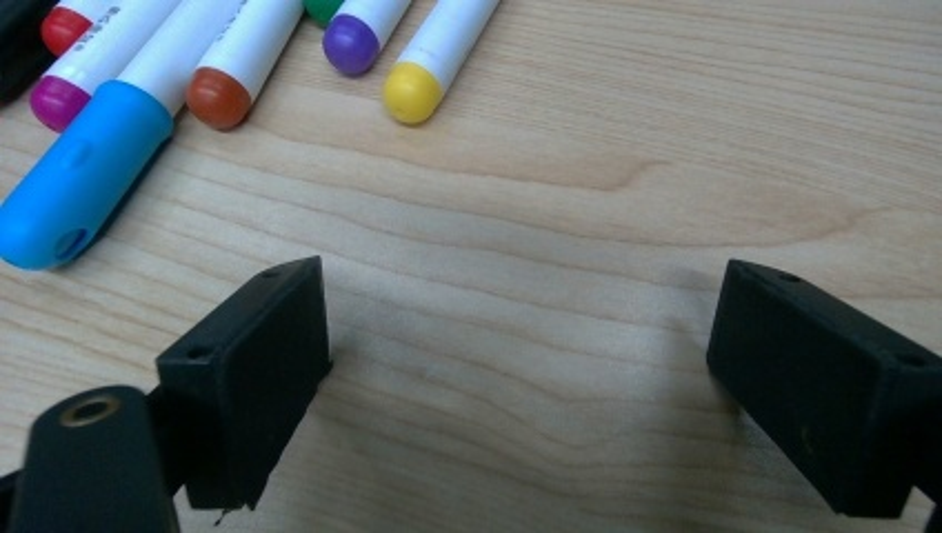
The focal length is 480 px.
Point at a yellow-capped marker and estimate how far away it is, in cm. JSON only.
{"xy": [427, 67], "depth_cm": 12.4}
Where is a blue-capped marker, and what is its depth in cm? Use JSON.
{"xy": [61, 205], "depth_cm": 10.5}
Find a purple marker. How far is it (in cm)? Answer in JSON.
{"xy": [365, 23], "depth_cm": 13.2}
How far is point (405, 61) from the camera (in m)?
0.124
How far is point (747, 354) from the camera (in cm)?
8.1
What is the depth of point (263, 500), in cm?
9.1
